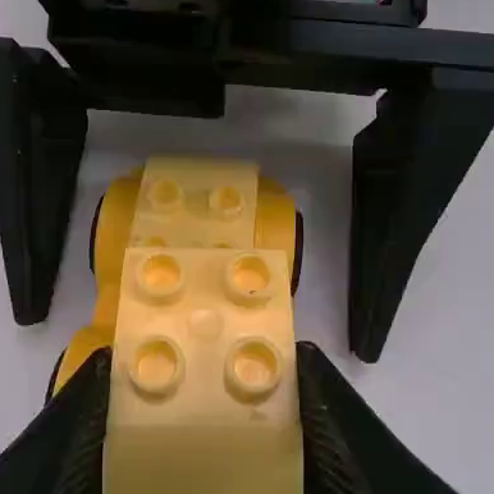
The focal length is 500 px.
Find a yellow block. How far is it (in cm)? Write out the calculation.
Position in the image: (205, 416)
Edges: (111, 371), (294, 371)
Apparent size = 294 - 111 = 183 px
Physical size ≈ 3.1 cm
Depth = focal length * physical size / apparent size = 500 * 3.1 / 183 = 8.5 cm
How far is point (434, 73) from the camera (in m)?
0.118
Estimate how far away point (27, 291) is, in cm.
14.2
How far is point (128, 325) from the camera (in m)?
0.089
